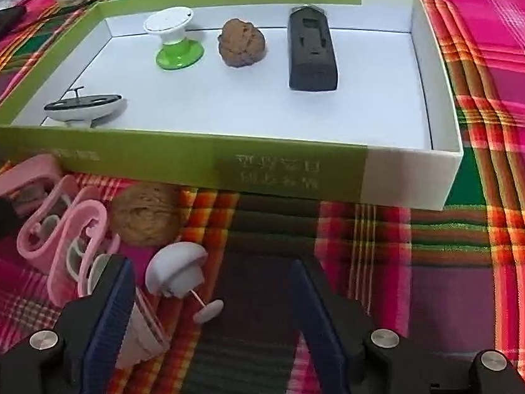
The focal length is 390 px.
Query: Packing a shelf left to right in the order shown in the photo, does the block at (311, 50) go in after or before the mushroom-shaped knob?
A. before B. after
Result: B. after
Query: Which side of the mushroom-shaped knob needs a block so the block at (311, 50) can't slide sideways into it, right or left, from the camera's view?
A. left B. right
Result: B. right
Query: To keep a napkin apart from the small stand at (172, 39), which side of the photo, left or right, should it be placed on?
A. right B. left
Result: A. right
Query: Considering only the mushroom-shaped knob and the walnut, is the mushroom-shaped knob in the foreground or the background?
A. the foreground B. the background
Result: A. the foreground
Query: With view-space z negative in front of the camera, would the walnut or the mushroom-shaped knob have a z of smaller magnitude? Choose the walnut or the mushroom-shaped knob.
A. the mushroom-shaped knob B. the walnut
Result: A. the mushroom-shaped knob
Query: Nudging the small stand at (172, 39) so it sits further from the image's vertical centre line means moving it which way, left or right?
A. right B. left
Result: B. left
